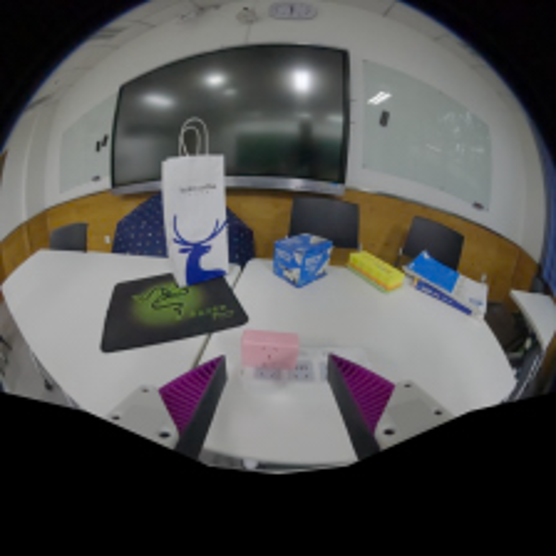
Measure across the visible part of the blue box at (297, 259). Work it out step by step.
Real size ≈ 13.3 cm
Edge pixels: (273, 253), (326, 266)
Size in pixels = sqrt((326 - 273)^2 + (266 - 253)^2) = 55 px
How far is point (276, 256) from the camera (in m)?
0.525
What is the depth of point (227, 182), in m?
1.315
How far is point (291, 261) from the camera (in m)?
0.489
